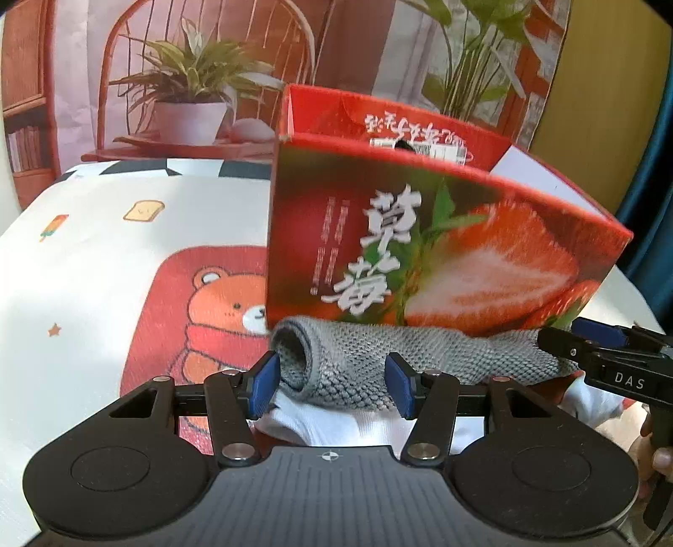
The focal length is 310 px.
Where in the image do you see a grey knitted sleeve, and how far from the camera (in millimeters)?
(420, 354), 173 millimeters

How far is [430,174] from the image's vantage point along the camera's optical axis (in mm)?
141

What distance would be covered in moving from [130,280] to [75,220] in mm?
145

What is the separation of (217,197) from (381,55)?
39.6 cm

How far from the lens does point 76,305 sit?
0.181 meters

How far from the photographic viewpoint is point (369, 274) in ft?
0.590

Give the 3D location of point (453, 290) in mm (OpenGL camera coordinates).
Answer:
(80, -5, -196)

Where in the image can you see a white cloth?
[337, 425]

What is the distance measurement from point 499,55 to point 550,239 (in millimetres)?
530

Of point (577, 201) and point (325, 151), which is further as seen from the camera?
point (577, 201)

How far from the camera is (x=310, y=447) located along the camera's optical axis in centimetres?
6.1

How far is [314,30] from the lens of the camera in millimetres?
406

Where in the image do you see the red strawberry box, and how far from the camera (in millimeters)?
(441, 252), 173 millimeters

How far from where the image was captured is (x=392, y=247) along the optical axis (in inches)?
6.61

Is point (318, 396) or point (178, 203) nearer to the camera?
point (318, 396)

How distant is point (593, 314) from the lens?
0.987ft

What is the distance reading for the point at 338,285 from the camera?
0.183m

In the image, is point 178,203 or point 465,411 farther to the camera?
point 178,203

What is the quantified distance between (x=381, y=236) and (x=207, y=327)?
0.419ft

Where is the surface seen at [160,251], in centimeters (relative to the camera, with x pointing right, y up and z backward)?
(-15.1, 2.8, -24.6)
